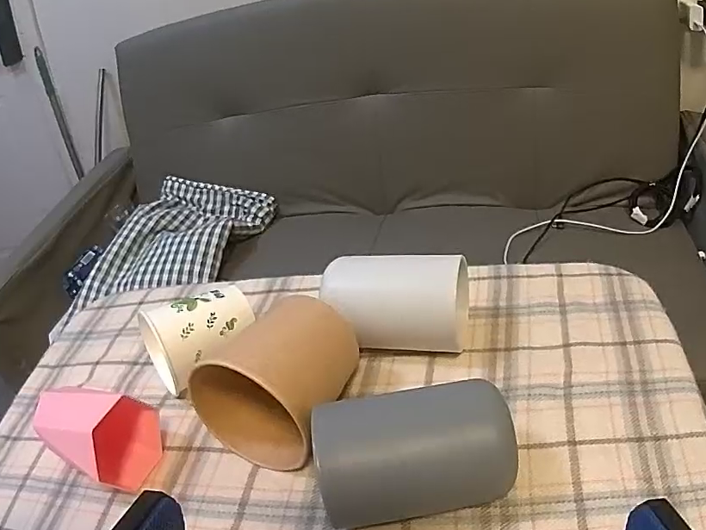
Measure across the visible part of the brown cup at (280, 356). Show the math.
Actual size ≈ 11.7 cm
Opposite edges: (232, 451), (311, 297)
Apparent size = sqrt((311 - 232)^2 + (451 - 297)^2) = 173 px
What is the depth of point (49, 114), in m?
1.111
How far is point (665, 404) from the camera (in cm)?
33.3
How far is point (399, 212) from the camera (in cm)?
100.3
